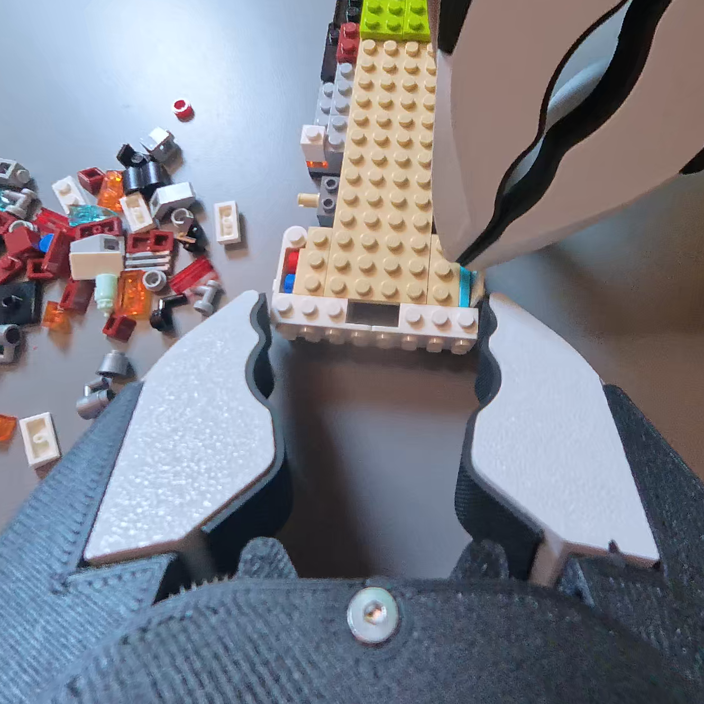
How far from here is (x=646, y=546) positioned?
0.200 feet

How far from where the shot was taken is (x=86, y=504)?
0.229ft

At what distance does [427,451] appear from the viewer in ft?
0.46

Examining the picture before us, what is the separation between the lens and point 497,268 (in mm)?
150

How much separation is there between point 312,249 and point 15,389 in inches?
4.56

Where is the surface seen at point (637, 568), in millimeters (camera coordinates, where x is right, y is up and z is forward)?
(40, -30, 59)

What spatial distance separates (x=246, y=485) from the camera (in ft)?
0.23

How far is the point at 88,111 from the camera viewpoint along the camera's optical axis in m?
0.18

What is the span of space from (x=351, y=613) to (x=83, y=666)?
0.095 feet

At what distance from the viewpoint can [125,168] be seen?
0.575 ft

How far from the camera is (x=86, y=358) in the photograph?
158mm

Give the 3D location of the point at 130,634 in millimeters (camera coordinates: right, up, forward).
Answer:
(-24, -31, 52)

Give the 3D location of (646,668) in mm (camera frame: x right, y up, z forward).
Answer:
(32, -34, 47)

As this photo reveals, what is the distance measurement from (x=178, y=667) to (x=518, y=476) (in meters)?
0.05

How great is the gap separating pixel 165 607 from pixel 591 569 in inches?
2.17

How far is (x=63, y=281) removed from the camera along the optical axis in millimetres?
166

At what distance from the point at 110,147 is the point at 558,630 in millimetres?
214
